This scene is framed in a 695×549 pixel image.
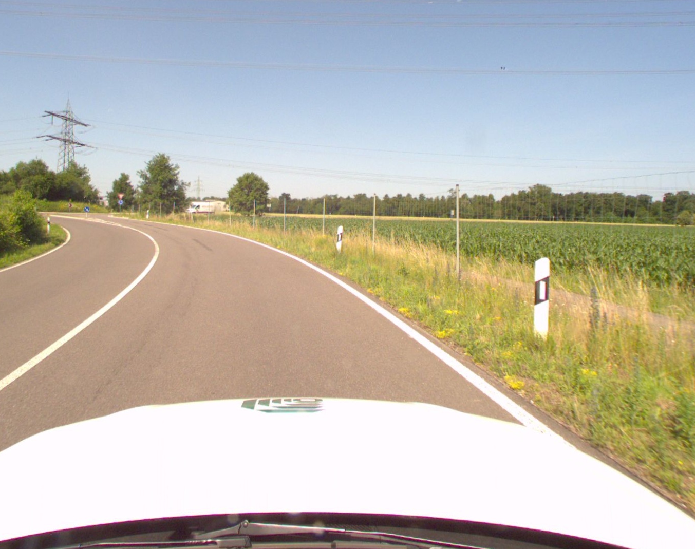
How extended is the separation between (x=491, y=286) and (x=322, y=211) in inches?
446

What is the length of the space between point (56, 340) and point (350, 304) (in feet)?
14.1

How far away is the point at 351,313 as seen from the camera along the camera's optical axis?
24.7ft

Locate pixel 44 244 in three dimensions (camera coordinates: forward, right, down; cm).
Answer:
(2160, -1423, -130)

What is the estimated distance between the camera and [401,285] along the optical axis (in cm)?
925

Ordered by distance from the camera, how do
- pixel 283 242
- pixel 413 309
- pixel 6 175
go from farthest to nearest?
pixel 6 175 → pixel 283 242 → pixel 413 309

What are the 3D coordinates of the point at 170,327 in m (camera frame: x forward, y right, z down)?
(6.55, -2.40, 0.70)

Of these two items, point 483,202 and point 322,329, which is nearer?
point 322,329

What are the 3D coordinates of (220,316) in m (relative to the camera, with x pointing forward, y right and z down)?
(7.34, -1.91, 0.60)

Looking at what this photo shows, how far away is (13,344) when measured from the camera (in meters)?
5.68

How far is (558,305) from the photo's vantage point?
6.62 meters

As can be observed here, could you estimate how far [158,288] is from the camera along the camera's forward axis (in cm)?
978

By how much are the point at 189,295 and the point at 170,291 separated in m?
0.53

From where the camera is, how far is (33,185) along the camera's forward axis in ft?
208

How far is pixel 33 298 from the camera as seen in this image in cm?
868

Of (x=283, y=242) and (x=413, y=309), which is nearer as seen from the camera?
(x=413, y=309)

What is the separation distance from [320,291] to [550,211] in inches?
168

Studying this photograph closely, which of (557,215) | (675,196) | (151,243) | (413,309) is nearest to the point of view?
(675,196)

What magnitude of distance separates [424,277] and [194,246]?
12.9m

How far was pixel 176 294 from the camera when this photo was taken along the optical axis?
29.9ft

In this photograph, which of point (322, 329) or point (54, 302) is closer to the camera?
point (322, 329)

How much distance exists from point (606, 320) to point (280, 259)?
1054 centimetres

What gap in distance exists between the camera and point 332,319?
23.3 ft
